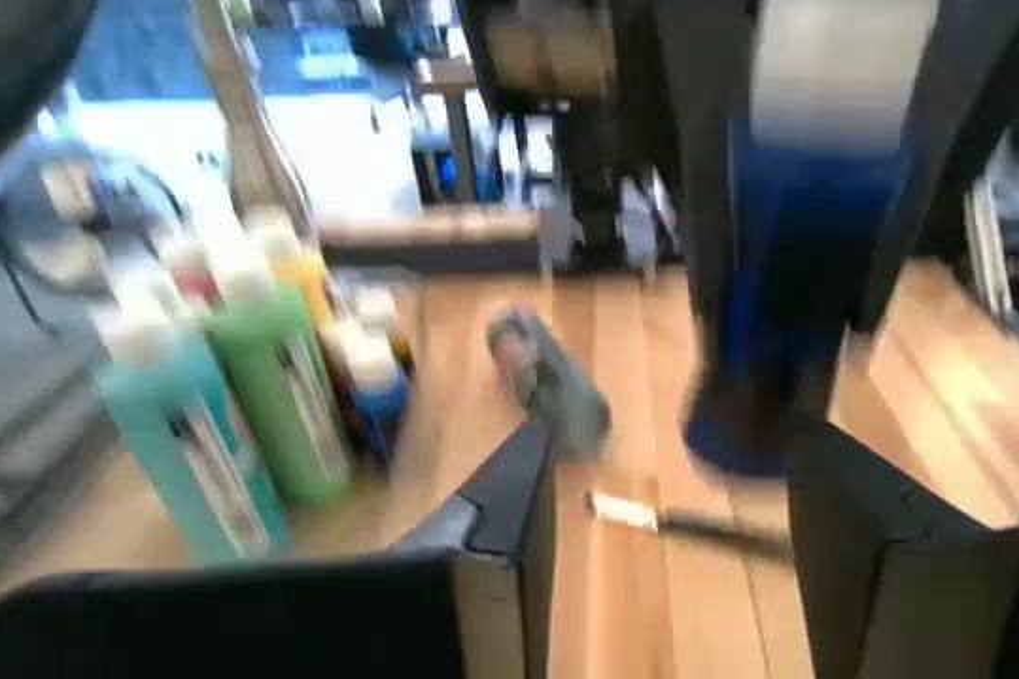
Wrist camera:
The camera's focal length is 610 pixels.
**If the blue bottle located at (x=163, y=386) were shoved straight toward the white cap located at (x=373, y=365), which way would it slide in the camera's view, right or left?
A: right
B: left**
A: right

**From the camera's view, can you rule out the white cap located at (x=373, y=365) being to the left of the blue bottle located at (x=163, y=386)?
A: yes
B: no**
A: yes

